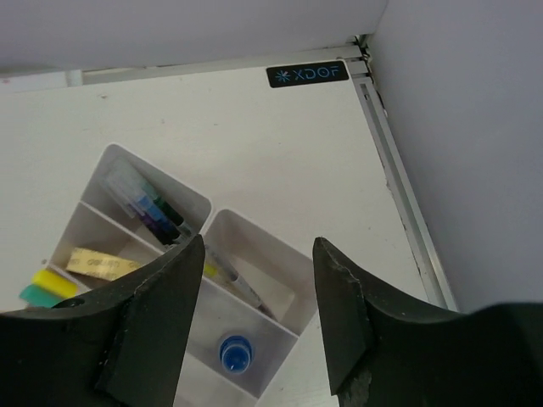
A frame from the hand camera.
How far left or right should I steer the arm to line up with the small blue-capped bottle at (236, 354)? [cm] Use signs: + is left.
+1.7
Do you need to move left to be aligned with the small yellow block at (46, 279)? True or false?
True.
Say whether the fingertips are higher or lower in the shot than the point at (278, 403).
Higher.
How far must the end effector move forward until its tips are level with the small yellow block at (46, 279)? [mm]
31
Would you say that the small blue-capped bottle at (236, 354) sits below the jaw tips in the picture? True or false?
True.
